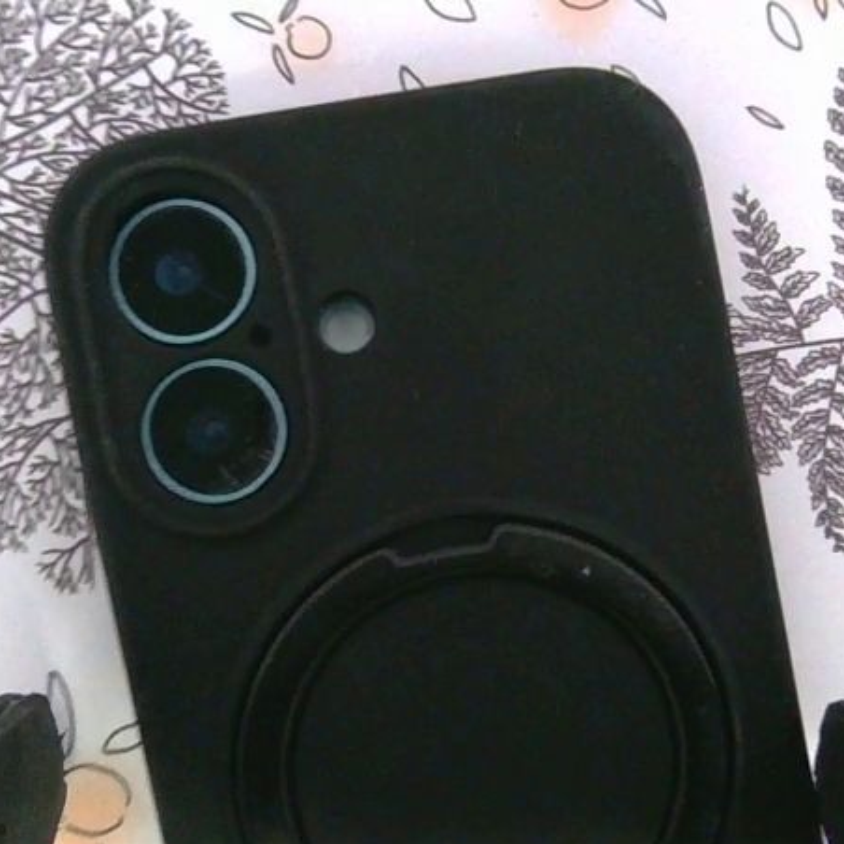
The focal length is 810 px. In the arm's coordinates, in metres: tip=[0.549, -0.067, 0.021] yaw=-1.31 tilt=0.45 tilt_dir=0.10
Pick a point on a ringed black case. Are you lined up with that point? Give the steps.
Ringed black case: pixel (452, 639)
Going straight down, the gripper lands at: (440, 738)
Error right in the picture: about 0.001 m
Error up in the picture: about 0.012 m
Picture right, in the arm's axes = (cos(yaw), sin(yaw)) = (cos(-1.31), sin(-1.31)) = (0.258, -0.966)
Picture up, in the arm's axes = (-sin(yaw), cos(yaw)) = (0.966, 0.258)
Move = error right * picture right + error up * picture up = 0.001 * (0.258, -0.966) + 0.012 * (0.966, 0.258) = (0.012, 0.002) m
Goal = tip + move = (0.549, -0.067) + (0.012, 0.002) = (0.561, -0.065) m
Distance to move = sqrt(0.012^2 + 0.002^2) = 0.012 m
Lined up (within 0.02 m)? 0.012 < 0.02, so yes
